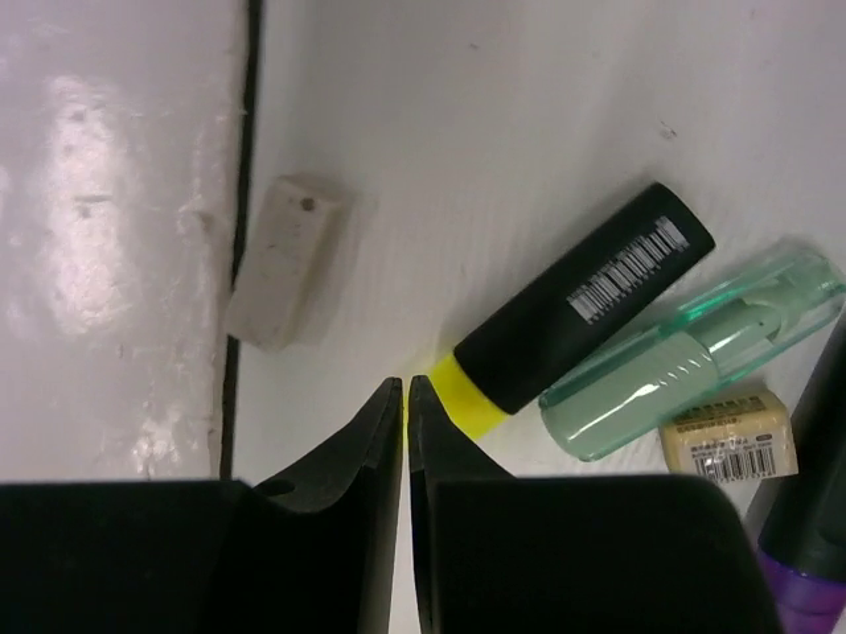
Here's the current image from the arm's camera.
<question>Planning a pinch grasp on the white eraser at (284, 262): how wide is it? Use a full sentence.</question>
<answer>The breadth of the white eraser at (284, 262) is about 0.025 m.</answer>
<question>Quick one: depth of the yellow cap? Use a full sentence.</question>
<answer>The z-distance from the camera to the yellow cap is 0.154 m.</answer>
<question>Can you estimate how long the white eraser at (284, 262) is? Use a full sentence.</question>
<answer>Along its longest axis, the white eraser at (284, 262) measures 0.057 m.</answer>
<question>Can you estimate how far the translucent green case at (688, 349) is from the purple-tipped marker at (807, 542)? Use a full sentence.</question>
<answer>The purple-tipped marker and the translucent green case sit about 0.067 m from each other.</answer>
